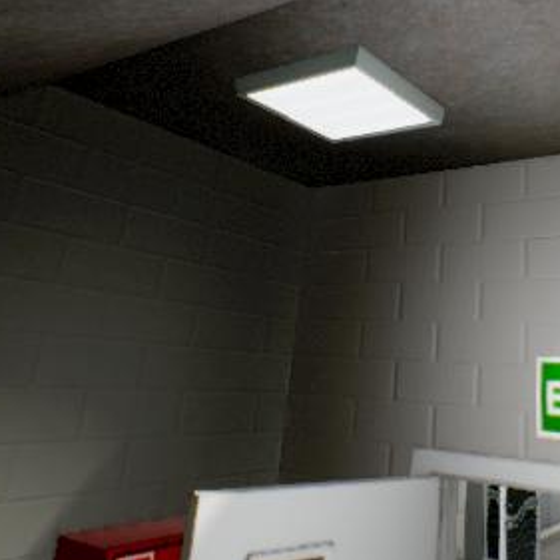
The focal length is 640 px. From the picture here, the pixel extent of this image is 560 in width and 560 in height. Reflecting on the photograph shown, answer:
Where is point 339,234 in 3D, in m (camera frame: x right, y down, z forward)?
(0.30, -0.23, 3.19)

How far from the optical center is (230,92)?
2261 millimetres

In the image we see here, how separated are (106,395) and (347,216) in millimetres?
1296

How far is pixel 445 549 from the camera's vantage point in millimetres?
2656

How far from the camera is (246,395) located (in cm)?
306

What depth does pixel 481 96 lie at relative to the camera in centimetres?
199

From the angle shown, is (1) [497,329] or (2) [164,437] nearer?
(1) [497,329]

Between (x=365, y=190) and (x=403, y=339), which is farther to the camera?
(x=365, y=190)

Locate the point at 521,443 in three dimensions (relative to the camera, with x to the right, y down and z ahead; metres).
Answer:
(0.91, 0.61, 2.41)

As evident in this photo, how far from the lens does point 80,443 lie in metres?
2.53

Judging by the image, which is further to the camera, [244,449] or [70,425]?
[244,449]

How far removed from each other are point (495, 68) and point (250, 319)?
1.70m

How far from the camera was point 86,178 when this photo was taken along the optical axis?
251 centimetres

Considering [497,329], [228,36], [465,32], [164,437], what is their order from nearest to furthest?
[465,32], [228,36], [497,329], [164,437]

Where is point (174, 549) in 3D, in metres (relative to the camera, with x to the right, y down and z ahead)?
(-0.31, 0.86, 2.46)

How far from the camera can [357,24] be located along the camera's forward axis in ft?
5.45

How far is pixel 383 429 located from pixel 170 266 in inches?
44.1

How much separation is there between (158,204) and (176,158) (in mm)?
212

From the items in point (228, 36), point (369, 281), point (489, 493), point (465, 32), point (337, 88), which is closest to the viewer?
point (465, 32)

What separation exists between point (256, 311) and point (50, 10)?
209 cm

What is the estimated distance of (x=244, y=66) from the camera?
6.68ft

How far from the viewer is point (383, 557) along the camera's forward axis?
2.42m

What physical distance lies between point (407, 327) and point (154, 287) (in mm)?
1055
